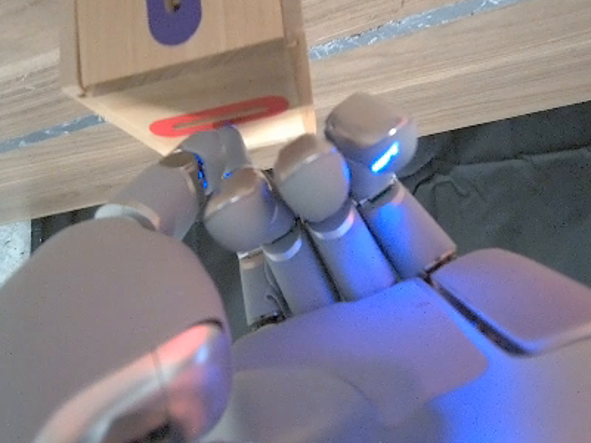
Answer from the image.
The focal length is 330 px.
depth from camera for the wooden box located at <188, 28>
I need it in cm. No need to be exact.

About 11 centimetres from the camera.

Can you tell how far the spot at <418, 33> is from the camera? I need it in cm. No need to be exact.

Estimated at 27 centimetres.

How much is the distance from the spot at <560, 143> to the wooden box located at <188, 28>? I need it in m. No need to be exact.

About 0.57 metres apart.

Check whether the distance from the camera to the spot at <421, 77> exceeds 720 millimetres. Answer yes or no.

No

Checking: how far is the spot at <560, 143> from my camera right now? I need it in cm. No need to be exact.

The depth is 50 centimetres.

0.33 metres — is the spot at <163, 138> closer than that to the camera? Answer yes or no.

Yes

